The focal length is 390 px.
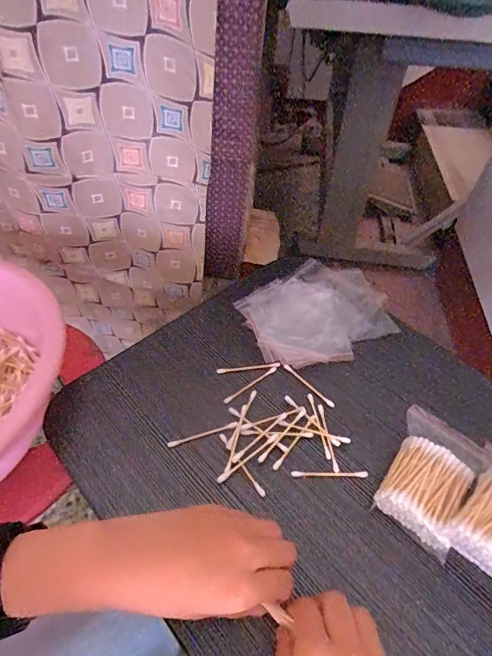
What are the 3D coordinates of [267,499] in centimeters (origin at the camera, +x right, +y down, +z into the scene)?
(1.9, 15.2, 34.9)

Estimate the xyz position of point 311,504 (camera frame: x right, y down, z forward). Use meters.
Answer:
(0.058, 0.157, 0.349)

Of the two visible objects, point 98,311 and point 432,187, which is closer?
point 98,311

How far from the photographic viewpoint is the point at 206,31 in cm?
39.9

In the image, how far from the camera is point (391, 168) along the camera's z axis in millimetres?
1778

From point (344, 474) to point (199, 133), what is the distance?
419 mm

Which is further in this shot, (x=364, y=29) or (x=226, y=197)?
(x=364, y=29)

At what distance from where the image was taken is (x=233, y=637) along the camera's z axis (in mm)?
281

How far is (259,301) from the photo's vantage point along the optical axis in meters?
0.49

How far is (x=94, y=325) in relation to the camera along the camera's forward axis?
0.81 metres

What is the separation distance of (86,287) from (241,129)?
0.40 metres

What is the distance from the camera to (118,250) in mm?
608

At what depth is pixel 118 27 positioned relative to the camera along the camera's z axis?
40.5 centimetres

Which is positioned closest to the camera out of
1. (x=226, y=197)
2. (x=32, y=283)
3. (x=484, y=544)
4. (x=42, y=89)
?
(x=484, y=544)

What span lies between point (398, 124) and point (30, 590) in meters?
2.14

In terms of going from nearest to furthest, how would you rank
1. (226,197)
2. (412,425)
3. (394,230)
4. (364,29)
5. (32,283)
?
(412,425)
(32,283)
(226,197)
(364,29)
(394,230)

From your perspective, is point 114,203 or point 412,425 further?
point 114,203

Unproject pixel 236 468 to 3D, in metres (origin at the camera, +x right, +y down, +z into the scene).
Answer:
(-0.009, 0.129, 0.361)

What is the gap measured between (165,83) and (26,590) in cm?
47.7

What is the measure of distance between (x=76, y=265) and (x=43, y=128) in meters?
0.23

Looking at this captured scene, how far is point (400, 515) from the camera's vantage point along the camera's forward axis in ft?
1.08

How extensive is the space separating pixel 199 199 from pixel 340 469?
15.29 inches

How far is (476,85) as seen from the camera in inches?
68.83
